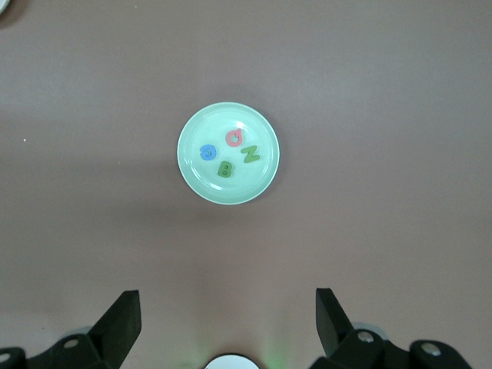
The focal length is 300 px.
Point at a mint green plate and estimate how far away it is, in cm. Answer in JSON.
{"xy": [227, 144], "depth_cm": 59.4}
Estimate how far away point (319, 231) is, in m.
0.627
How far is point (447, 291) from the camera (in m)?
0.643
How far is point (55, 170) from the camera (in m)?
0.623
